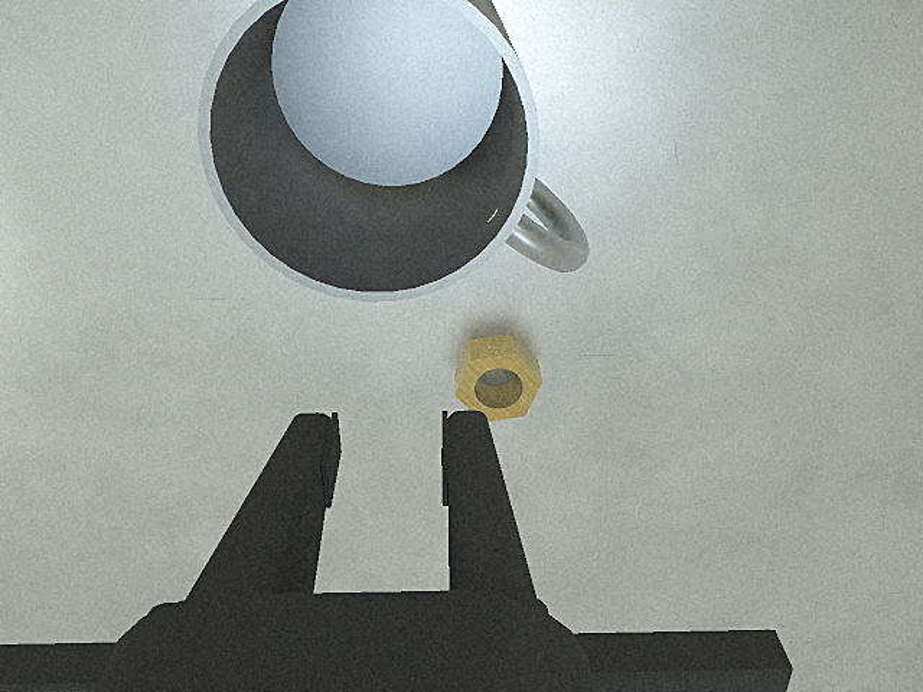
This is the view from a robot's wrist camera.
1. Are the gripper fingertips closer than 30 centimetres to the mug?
yes
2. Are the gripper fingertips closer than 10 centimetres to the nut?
no
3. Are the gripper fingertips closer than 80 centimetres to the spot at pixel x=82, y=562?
yes
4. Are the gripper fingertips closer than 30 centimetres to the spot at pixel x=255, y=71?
yes
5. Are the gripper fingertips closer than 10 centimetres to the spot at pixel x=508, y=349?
no
